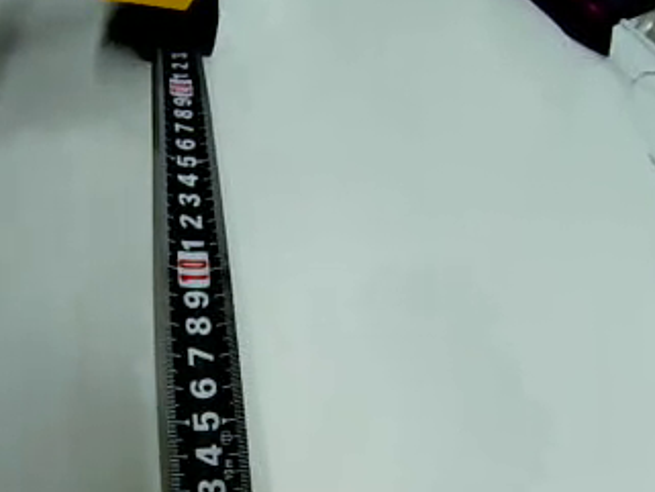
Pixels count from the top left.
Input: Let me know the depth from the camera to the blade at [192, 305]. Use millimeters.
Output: The camera is 124 millimeters from the blade at [192, 305].
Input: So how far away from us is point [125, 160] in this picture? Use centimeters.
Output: That's 16.6 centimeters.
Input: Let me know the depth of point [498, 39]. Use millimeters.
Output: Looks like 295 millimeters.
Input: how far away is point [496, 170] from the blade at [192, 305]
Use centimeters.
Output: About 16.5 centimeters apart.
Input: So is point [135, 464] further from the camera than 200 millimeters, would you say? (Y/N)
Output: N.
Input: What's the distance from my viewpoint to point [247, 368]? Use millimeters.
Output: That's 133 millimeters.
